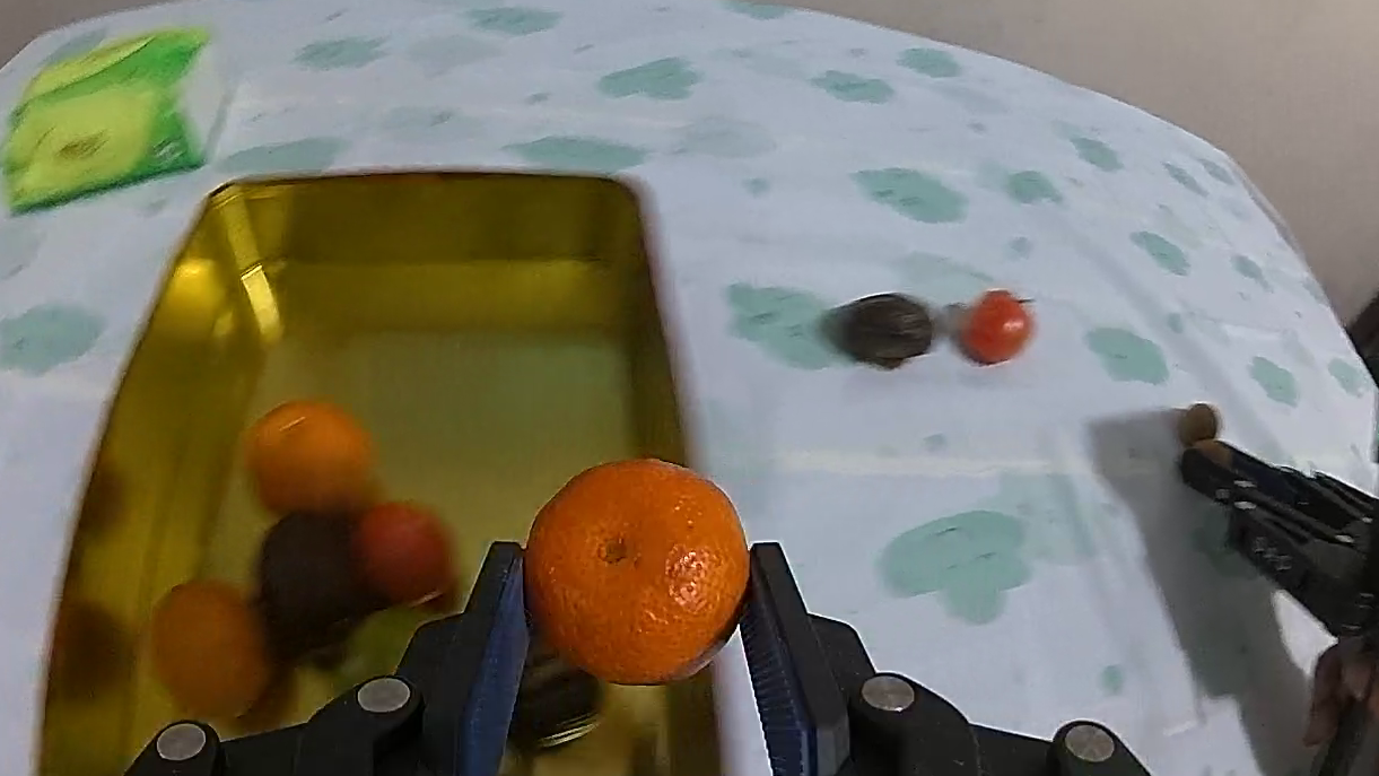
To move the view from the red tomato located at (x=995, y=328) over to the green packet located at (x=130, y=109), should the frame pan right or left? Answer: Left.
Between the red tomato located at (x=995, y=328) and the orange located at (x=638, y=552), which has the larger pixel column number, counting from the image's left edge: the orange located at (x=638, y=552) or the red tomato located at (x=995, y=328)? Answer: The red tomato.
If they were matching objects, which would take up fewer pixels in this wrist-camera shot, the orange located at (x=638, y=552) or the green packet located at (x=130, y=109)? Answer: The green packet.
Is the claim 'the green packet located at (x=130, y=109) is not on the left side of the photo' correct? Answer: No.
If a depth map placed the orange located at (x=638, y=552) at the distance where the red tomato located at (x=995, y=328) really is, would the mapped distance for the orange located at (x=638, y=552) be too low or too high? Answer: Too high.
